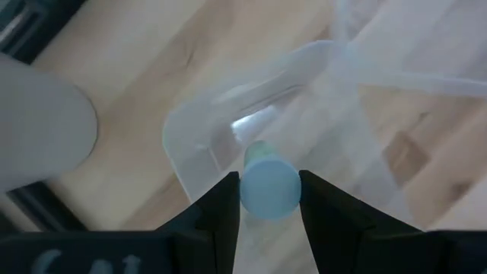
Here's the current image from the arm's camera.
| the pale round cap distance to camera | 91 millimetres |
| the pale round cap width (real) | 23 millimetres |
